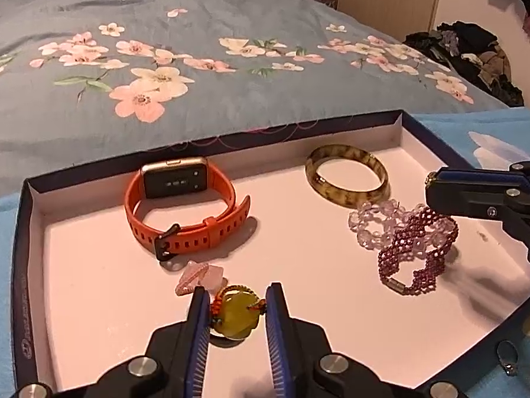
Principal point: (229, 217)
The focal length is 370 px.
> Using the camera axes x right, y down, z forward, what are the x, y, z coordinates of the yellow-green stone pendant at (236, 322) in millimetres?
[0, 39, 115]
> Give the orange watch's coordinates in the camera frame, in millimetres, with axes x right, y down, z forward.
[-30, -17, 223]
